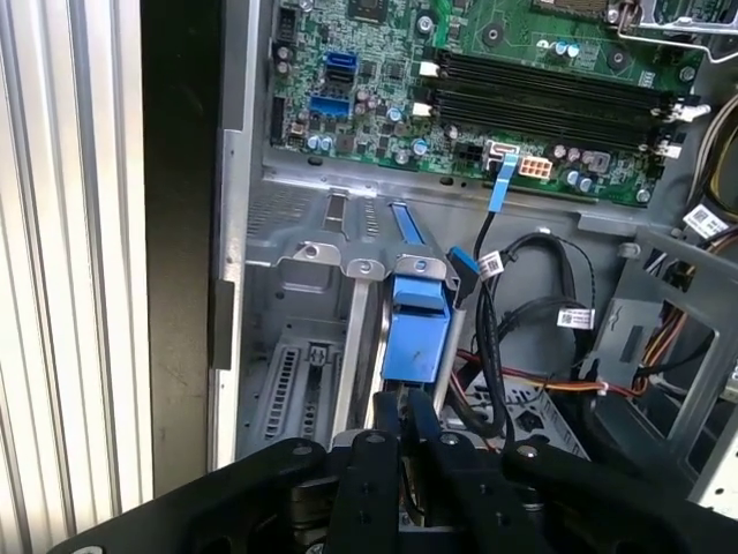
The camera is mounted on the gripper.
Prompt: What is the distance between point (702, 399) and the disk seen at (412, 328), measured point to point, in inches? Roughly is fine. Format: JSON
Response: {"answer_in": 7}

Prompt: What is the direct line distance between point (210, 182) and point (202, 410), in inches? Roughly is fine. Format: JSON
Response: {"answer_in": 3}

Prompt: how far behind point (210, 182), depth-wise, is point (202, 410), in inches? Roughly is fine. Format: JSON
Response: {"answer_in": 1}

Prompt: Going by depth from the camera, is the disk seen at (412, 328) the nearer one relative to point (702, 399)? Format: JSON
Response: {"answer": true}

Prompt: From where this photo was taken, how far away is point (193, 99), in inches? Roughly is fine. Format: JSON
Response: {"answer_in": 5}

